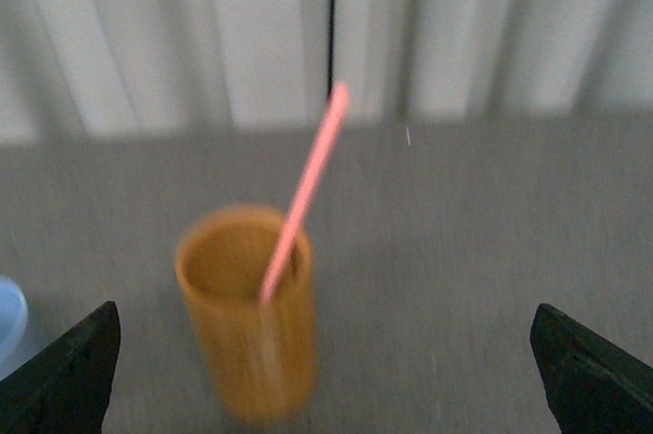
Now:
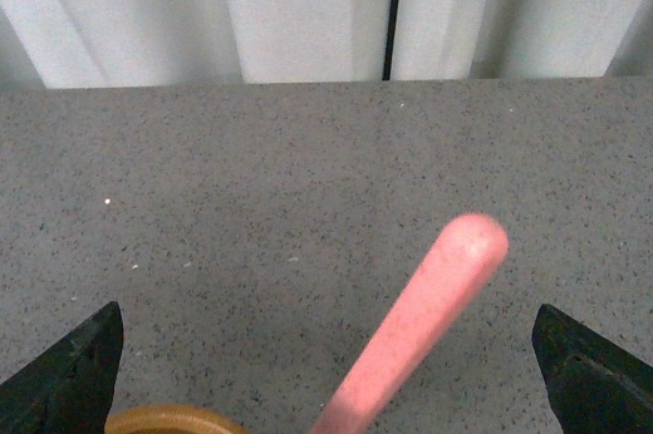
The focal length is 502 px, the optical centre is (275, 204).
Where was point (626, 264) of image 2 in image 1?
[461, 159]
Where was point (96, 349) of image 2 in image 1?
on the gripper
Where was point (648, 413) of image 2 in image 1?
on the gripper
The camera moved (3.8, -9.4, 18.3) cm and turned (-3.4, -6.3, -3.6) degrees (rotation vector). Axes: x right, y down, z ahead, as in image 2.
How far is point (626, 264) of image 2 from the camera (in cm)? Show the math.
Same point in image 1: (461, 159)
Lens distortion: small
Without the rotation = (461, 159) rotated by (3.4, 6.3, 3.6) degrees = (532, 140)
Disparity in y = 140 - 264 = -124 px
Pixels from centre = 140 - 204 = -64 px
Depth = (focal length × move down - pixels from centre × move ahead) / disparity = (502 × (-9.4) - (-64) × 18.3) / (-124) = (-4718.8 - (-1171.2)) / (-124) = -3547.6 / (-124) = 28.6 cm
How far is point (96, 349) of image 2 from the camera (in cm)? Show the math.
Same point in image 1: it moves with the camera, so can't triangulate
Depth by eye ≈ 8.5 cm
